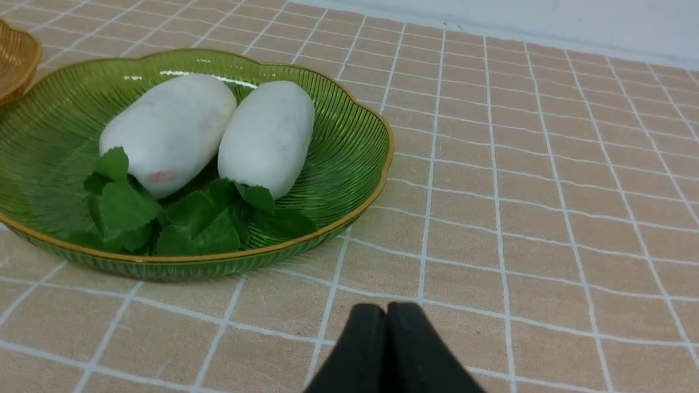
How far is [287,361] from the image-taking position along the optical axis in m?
0.284

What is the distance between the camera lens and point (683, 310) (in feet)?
1.119

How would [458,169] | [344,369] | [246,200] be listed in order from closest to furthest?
[344,369] < [246,200] < [458,169]

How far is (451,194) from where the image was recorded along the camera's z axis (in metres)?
0.417

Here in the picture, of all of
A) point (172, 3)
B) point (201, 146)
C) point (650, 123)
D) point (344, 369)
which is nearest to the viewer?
point (344, 369)

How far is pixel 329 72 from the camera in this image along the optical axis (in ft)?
1.856

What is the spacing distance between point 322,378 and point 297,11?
65.7 cm

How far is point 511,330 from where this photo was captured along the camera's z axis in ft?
1.034

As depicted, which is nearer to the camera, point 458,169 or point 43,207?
point 43,207

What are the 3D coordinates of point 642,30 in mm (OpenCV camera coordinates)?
(350, -199, 696)

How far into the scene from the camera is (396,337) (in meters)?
0.099

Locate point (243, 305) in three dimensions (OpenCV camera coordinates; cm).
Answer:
(-5.6, 5.7, 31.0)

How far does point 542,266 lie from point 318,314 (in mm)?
146

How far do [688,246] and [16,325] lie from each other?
40.3 cm

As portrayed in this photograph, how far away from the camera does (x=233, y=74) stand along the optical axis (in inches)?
18.13

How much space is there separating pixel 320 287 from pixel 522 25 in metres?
0.524

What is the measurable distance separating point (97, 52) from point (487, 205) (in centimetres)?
37.7

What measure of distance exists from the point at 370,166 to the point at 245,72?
144 millimetres

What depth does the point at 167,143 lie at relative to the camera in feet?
1.117

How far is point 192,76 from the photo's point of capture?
40.7cm

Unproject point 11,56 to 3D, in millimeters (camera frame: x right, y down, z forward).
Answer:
(-254, -105, 453)

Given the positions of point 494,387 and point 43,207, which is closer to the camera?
point 494,387

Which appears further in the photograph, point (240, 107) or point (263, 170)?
point (240, 107)
